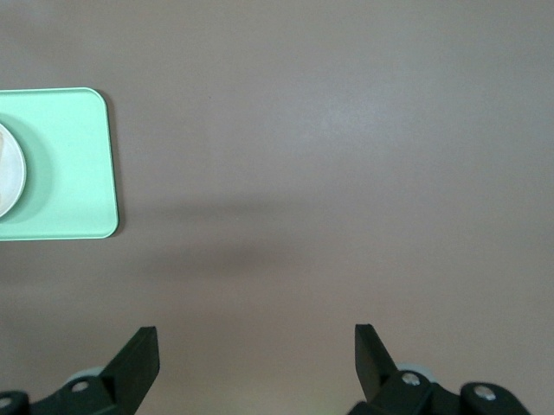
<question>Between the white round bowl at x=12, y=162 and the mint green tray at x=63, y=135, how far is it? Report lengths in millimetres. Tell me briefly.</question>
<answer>Estimated: 109 millimeters.</answer>
